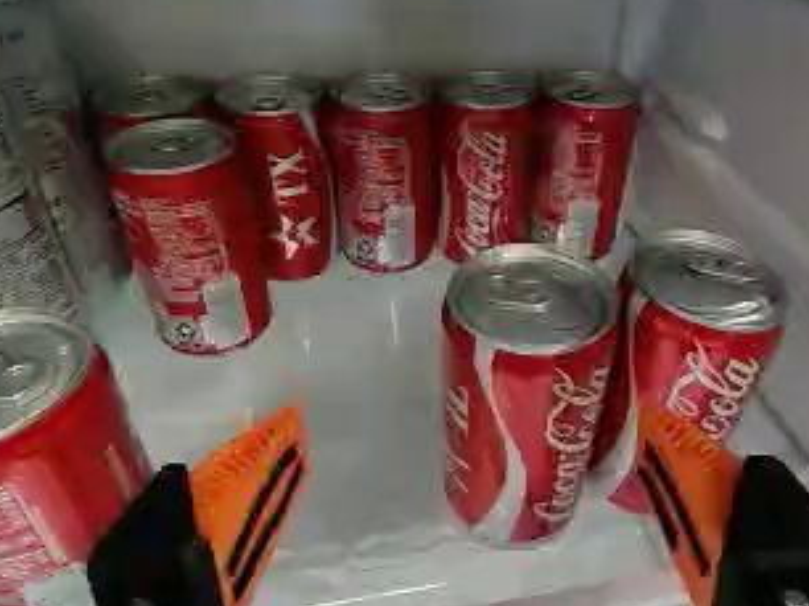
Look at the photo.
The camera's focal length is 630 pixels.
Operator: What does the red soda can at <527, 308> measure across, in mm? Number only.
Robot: 52
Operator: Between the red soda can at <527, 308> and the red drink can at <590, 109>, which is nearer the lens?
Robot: red soda can
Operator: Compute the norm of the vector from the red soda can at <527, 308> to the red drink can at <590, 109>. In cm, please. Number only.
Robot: 18.0
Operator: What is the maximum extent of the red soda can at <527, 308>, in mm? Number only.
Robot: 113
